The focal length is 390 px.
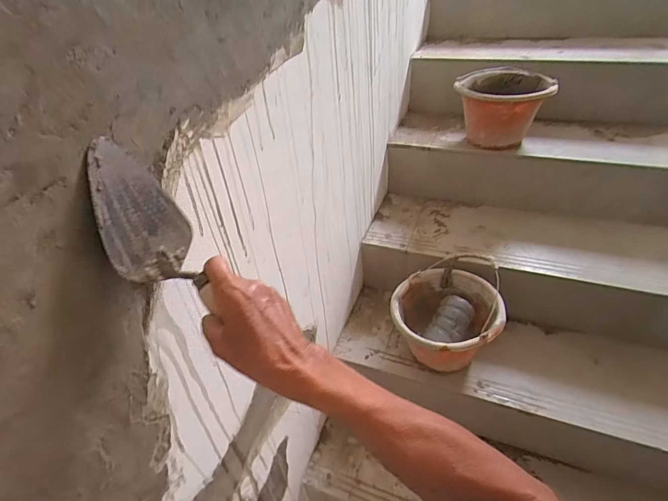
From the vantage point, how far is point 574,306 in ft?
3.431

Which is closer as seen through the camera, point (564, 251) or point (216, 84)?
point (216, 84)

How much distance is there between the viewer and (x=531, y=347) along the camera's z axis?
101.8cm

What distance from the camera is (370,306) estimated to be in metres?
1.130

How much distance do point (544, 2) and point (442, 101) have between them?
0.394 meters

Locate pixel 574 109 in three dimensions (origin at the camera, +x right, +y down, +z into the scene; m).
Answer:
(0.718, -0.421, 1.163)

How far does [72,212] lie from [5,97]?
0.091 metres

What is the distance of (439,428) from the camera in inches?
13.42

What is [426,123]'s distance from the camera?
1.284m

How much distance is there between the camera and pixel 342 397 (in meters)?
0.334

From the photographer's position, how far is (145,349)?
0.413 metres

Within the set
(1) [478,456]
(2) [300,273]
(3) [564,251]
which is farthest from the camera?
(3) [564,251]

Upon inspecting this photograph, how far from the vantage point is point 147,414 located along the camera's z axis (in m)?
0.431

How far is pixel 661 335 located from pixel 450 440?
0.825m

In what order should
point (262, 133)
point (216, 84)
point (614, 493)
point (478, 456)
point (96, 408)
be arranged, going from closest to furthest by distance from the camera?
1. point (478, 456)
2. point (96, 408)
3. point (216, 84)
4. point (262, 133)
5. point (614, 493)

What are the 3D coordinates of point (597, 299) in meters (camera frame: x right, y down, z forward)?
(0.637, 0.117, 0.940)

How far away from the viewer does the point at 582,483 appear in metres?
0.917

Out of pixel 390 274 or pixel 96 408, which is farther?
pixel 390 274

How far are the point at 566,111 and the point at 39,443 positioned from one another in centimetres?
141.8

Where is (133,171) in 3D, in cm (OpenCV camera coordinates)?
(-18.2, -7.2, 35.3)

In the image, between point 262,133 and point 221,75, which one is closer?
point 221,75

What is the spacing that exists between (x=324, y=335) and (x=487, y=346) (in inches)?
17.42

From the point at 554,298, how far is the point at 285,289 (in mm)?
828
